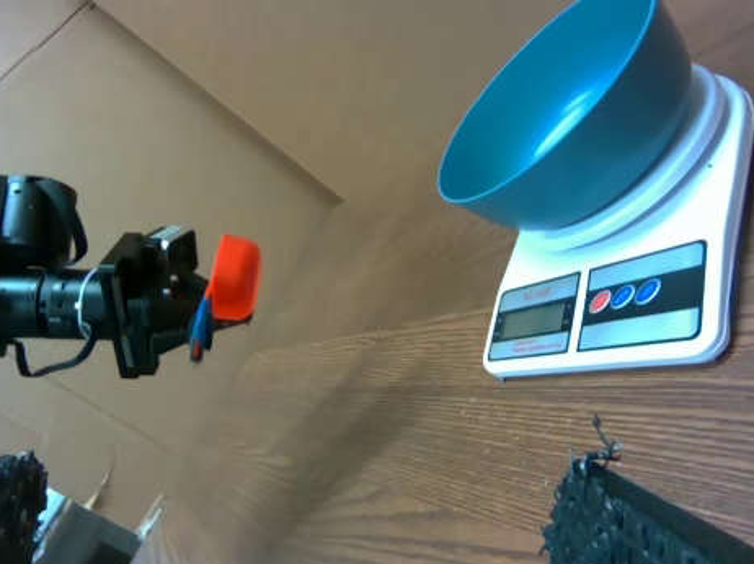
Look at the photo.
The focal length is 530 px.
What's the left-right, up-down, front-back correction to get the jaws on the blue bowl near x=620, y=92, in cm?

Right 15.9 centimeters, then up 5.2 centimeters, then forward 21.5 centimeters.

How far does the TCP still need to travel forward to reach the level of the white scale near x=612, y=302, in cm?

Roughly 19.7 centimeters.

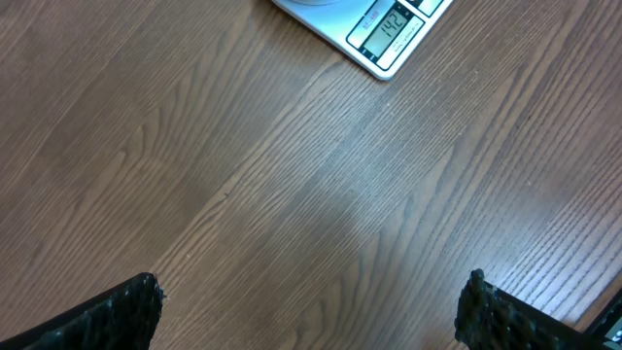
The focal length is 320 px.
What's the left-right, up-down, front-back correction to get the jaws on the scale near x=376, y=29, in cm?

Right 6.8 centimeters, then up 6.5 centimeters, then forward 29.2 centimeters.

